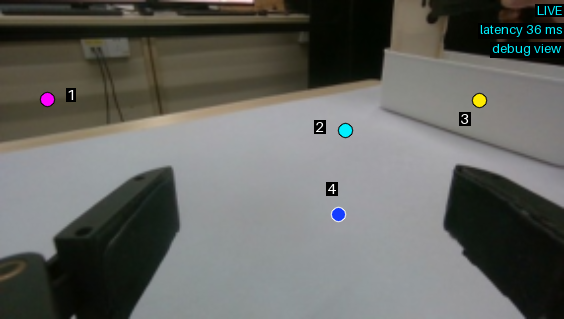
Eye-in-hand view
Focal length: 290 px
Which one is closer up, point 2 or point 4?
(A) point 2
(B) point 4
(B) point 4
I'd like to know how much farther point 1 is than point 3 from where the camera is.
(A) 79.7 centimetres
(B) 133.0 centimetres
(A) 79.7 centimetres
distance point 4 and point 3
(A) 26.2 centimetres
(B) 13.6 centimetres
(A) 26.2 centimetres
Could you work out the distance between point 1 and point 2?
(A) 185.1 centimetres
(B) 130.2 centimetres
(B) 130.2 centimetres
